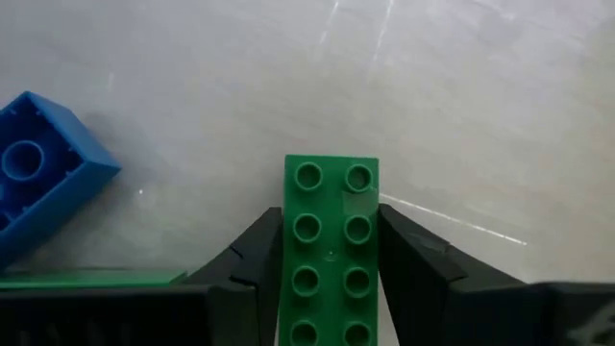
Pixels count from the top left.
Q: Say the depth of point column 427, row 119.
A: Point column 427, row 119 sits 12.6 cm from the camera.
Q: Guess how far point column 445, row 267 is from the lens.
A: Along the camera's viewing axis, point column 445, row 267 is 6.6 cm out.
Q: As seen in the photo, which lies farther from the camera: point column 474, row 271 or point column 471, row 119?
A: In this photo, of point column 474, row 271 and point column 471, row 119, the more distant one is point column 471, row 119.
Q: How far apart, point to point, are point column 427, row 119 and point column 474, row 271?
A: The actual distance between point column 427, row 119 and point column 474, row 271 is close to 7.6 cm.
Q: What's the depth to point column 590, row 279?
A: The camera depth at point column 590, row 279 is 12.0 cm.
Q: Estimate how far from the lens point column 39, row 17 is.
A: Measured from the camera, point column 39, row 17 is 12.9 cm away.
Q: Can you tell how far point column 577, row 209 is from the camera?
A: The range from the camera to point column 577, row 209 is 12.3 cm.
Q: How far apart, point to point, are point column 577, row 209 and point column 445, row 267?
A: Going straight from point column 577, row 209 to point column 445, row 267 covers 9.8 cm.
